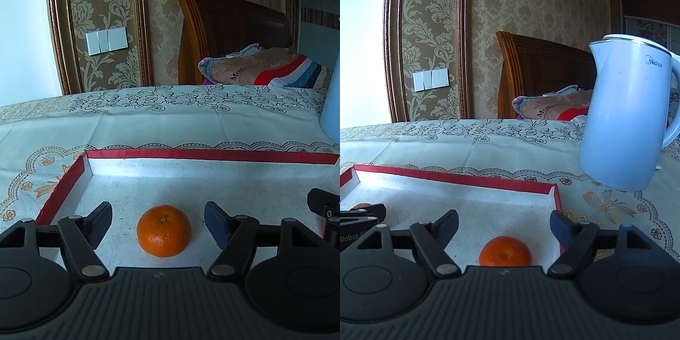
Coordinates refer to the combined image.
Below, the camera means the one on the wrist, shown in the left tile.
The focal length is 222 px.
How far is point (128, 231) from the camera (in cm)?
19.2
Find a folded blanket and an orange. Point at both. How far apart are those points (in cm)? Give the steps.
Folded blanket: at (264, 66), depth ≈ 101.6 cm
Orange: at (164, 231), depth ≈ 15.5 cm
Gap across the image ≈ 76.3 cm
Depth gap = 101.6 - 15.5 = 86.1 cm
Straight-line distance = √(gap across the image² + depth gap²) = √(76.3² + 86.1²) = 115.0 cm
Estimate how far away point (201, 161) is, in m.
0.233
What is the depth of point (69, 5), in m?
0.600
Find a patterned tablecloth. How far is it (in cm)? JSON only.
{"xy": [132, 122], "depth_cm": 36.2}
